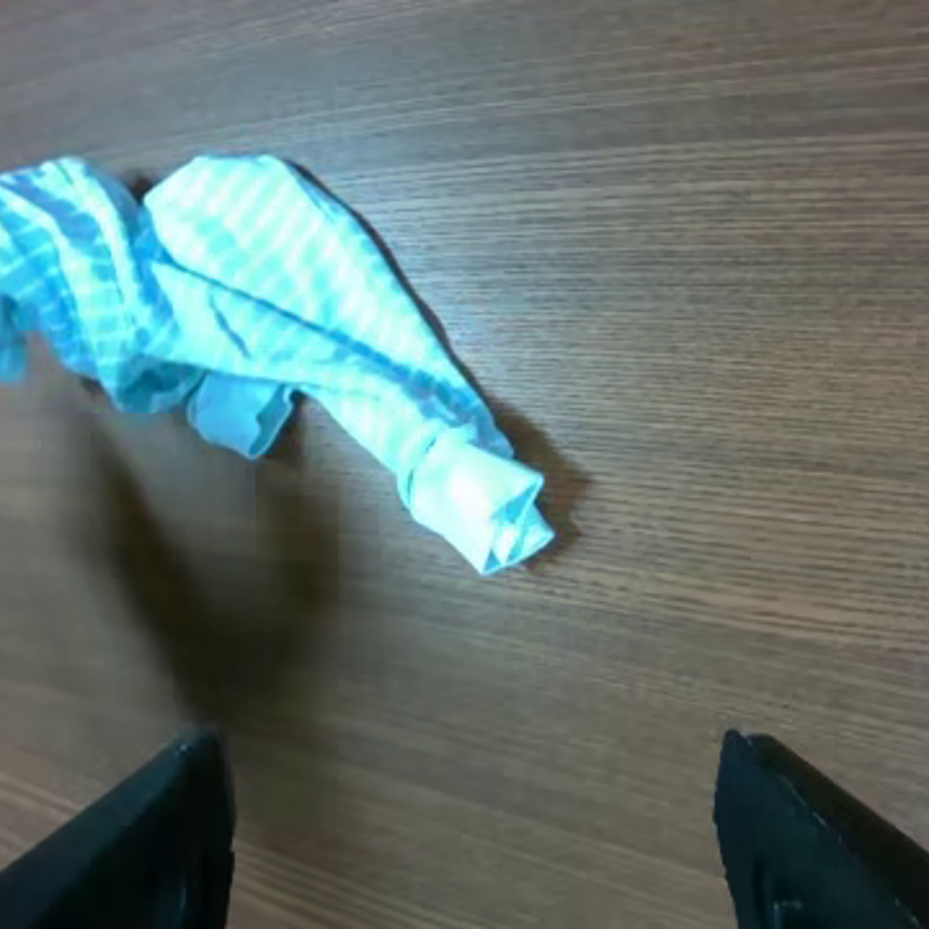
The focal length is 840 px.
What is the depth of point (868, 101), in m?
0.243
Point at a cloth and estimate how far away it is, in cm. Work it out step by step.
Position in the image: (212, 295)
Edges: (210, 438), (305, 179)
Size in the image = sqrt((305 - 210)^2 + (438 - 179)^2) = 276 px
True size: about 10.9 cm
Distance from the camera = focal length * true size / size in the image = 840 * 10.9 / 276 = 33.2 cm
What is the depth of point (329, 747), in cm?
33.4
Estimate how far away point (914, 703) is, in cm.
24.3
